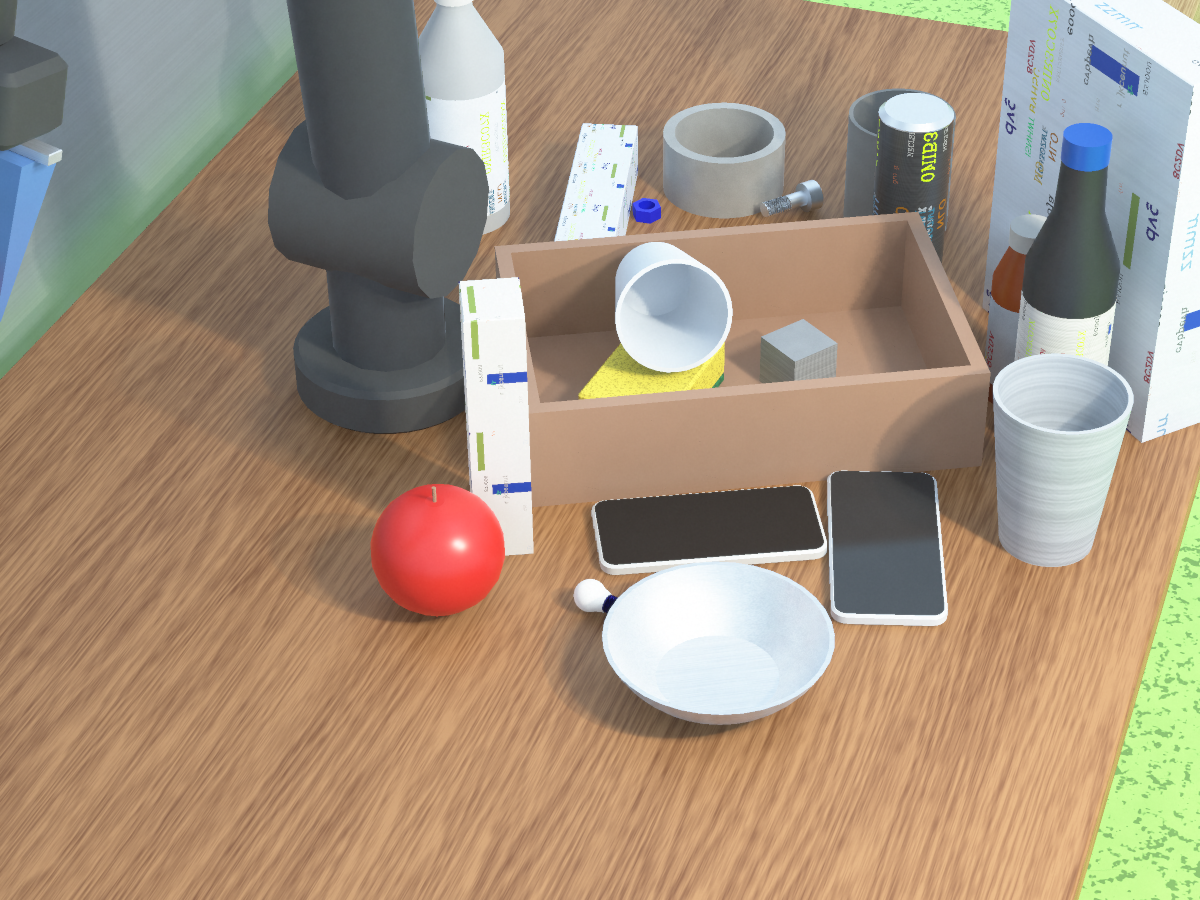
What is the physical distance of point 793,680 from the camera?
147.5 centimetres

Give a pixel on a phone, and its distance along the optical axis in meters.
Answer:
(708, 529), 1.593 meters

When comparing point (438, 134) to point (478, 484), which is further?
point (438, 134)

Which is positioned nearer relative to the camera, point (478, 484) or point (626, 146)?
point (478, 484)

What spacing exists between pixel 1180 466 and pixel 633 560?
375 millimetres

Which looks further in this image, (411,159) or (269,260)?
(269,260)

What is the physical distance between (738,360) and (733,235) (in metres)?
0.09

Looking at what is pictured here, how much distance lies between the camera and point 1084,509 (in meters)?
1.54

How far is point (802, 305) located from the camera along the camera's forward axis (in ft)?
5.88

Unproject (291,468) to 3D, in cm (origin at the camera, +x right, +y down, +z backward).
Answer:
(-20.4, 1.2, -166.4)

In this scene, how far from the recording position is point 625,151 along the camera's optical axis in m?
1.91

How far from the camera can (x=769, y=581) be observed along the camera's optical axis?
151.5 centimetres

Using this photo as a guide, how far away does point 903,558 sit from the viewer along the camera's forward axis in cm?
156.8

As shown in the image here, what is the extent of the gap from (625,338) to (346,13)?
0.29 metres

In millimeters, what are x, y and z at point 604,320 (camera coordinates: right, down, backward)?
(3, -92, -1778)

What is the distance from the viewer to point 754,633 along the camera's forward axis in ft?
4.97

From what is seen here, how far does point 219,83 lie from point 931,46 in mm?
599

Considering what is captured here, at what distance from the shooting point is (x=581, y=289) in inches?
69.28
